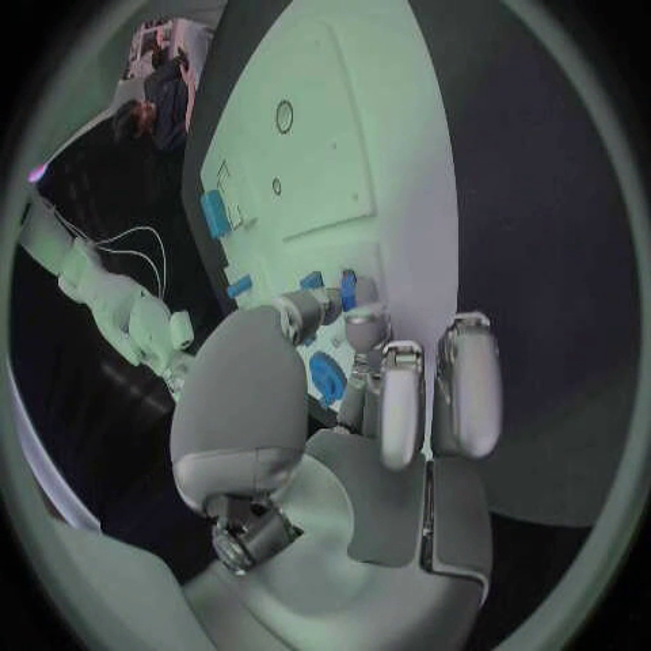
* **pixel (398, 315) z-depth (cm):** 13.7
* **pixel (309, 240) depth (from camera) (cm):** 16.1
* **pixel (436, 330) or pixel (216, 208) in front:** pixel (436, 330)
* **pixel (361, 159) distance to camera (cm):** 9.6
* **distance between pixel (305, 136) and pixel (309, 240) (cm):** 7.2
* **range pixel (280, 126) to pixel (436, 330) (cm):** 17.9
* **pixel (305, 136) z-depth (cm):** 10.8
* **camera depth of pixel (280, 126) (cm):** 11.6
